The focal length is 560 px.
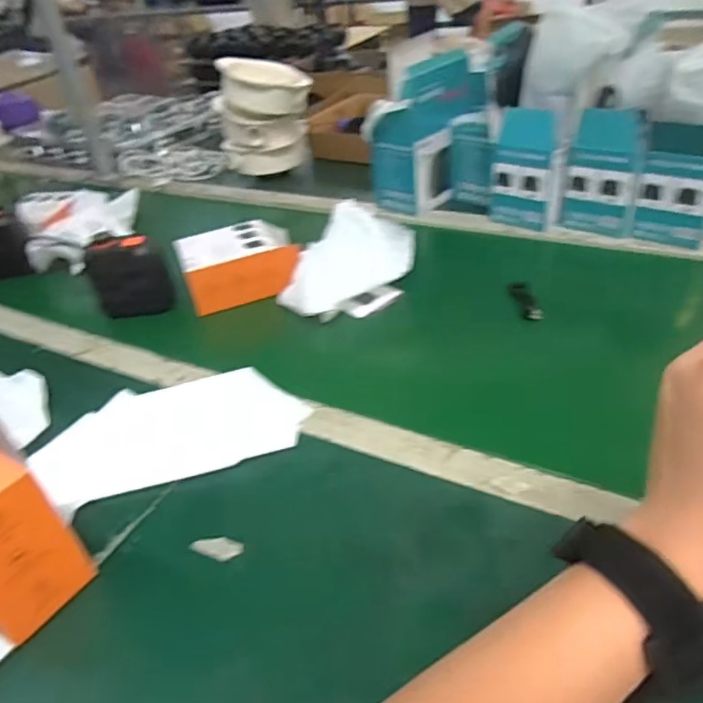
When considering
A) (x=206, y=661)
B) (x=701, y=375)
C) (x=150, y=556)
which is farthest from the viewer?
(x=150, y=556)

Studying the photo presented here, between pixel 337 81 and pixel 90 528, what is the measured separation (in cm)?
202.0

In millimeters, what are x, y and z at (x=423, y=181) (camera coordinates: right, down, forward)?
(106, -252, 835)

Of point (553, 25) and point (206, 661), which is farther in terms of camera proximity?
point (553, 25)

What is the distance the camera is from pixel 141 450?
49.2 centimetres

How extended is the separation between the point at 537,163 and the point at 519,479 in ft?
1.534

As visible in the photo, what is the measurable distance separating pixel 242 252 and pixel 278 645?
453 mm

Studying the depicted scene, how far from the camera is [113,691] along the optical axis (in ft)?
1.124

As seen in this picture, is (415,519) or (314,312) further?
(314,312)

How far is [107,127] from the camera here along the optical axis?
1.293 metres

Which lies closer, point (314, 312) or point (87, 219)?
point (314, 312)

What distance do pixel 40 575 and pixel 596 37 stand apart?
0.762 metres

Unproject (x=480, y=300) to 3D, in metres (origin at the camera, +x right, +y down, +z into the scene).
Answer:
(0.186, -0.074, 0.816)

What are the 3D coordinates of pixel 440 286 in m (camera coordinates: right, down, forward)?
(0.131, -0.095, 0.824)

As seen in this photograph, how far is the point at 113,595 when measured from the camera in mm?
383

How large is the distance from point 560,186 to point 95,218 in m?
0.681

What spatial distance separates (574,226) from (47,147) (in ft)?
4.055

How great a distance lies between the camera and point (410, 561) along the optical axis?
391mm

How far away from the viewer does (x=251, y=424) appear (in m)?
0.511

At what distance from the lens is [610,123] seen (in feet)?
2.238

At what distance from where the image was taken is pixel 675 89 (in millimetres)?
621

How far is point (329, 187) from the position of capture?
1205 mm

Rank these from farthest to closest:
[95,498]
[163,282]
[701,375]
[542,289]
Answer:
[542,289], [163,282], [95,498], [701,375]
